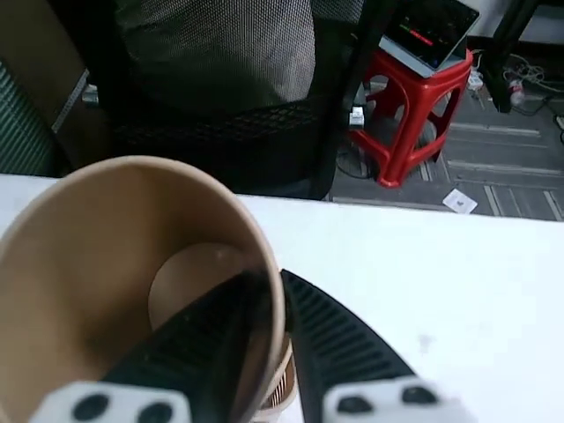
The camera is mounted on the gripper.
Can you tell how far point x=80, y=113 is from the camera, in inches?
Looks like 42.0 inches.
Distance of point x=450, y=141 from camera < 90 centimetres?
no
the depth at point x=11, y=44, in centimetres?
It's 86.0 centimetres away.
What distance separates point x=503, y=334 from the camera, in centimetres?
Approximately 37.9 centimetres.
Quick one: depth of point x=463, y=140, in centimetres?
I'd estimate 162.0 centimetres.
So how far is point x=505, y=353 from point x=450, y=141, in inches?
Just about 54.5 inches.
